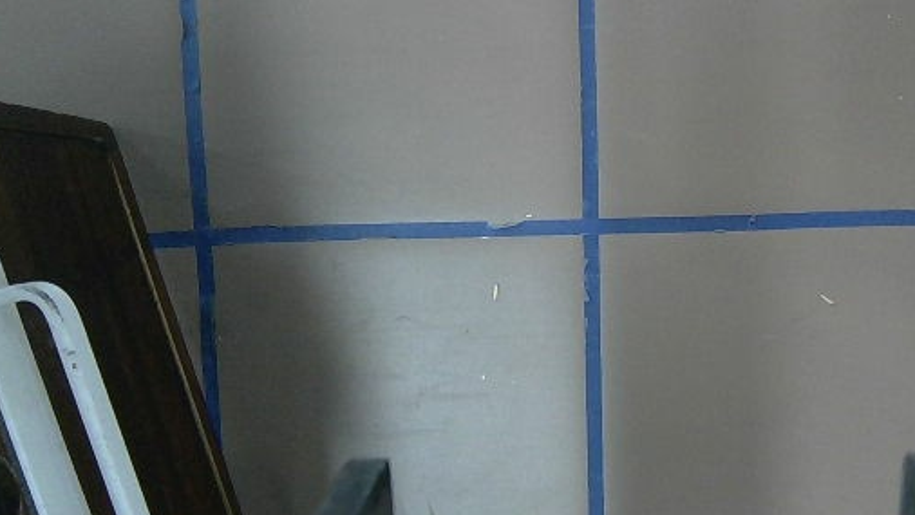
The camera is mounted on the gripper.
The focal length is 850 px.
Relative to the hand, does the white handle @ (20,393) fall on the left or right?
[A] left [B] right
[A]
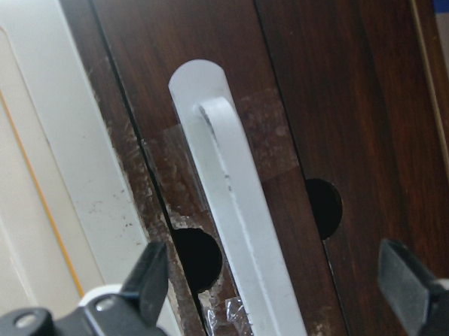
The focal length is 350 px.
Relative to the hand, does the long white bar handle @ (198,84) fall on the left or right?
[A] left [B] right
[A]
